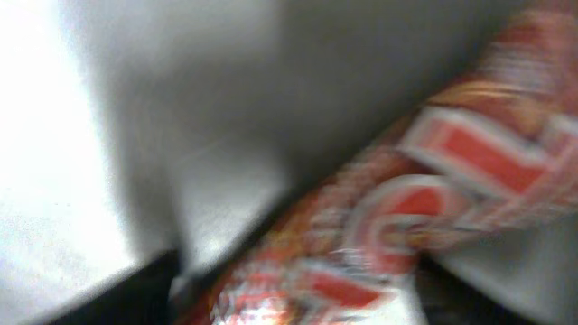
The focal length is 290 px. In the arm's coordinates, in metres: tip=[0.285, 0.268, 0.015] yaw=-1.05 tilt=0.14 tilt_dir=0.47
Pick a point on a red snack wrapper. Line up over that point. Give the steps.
Red snack wrapper: at (466, 174)
Spot straight below the gripper: (288, 266)
Offset right in the picture ≈ 0.042 m
Offset up in the picture ≈ 0.038 m
Picture right, in the arm's axes = (cos(yaw), sin(yaw)) = (cos(-1.05), sin(-1.05)) = (0.498, -0.867)
Picture up, in the arm's axes = (-sin(yaw), cos(yaw)) = (0.867, 0.498)
Move = offset right · picture right + offset up · picture up = 0.042 · (0.498, -0.867) + 0.038 · (0.867, 0.498) = (0.054, -0.017) m
Target = tip + move = (0.285, 0.268) + (0.054, -0.017) = (0.339, 0.251) m
Length of the move = √(0.054² + (-0.017)²) = 0.057 m
Lined up to begin with (within 0.02 m)? 0.057 ≥ 0.02, so no
